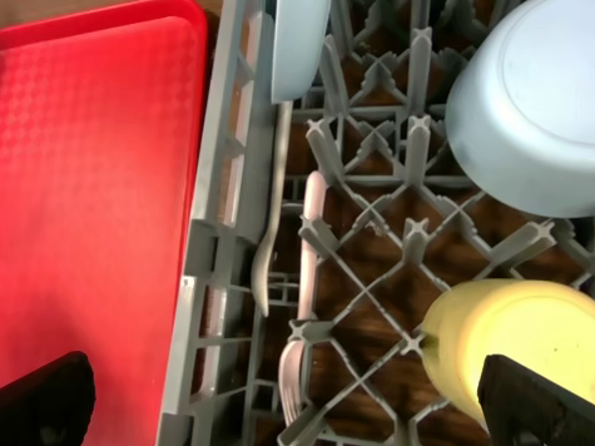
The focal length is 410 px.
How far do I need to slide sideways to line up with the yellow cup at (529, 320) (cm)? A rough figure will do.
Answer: 8 centimeters to the right
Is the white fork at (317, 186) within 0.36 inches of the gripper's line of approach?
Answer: No
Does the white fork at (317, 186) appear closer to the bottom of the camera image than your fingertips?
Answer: No
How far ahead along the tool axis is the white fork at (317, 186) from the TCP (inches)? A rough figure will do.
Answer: 7 inches
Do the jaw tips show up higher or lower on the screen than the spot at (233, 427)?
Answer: Higher
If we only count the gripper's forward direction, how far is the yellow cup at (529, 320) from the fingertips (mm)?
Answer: 43 millimeters
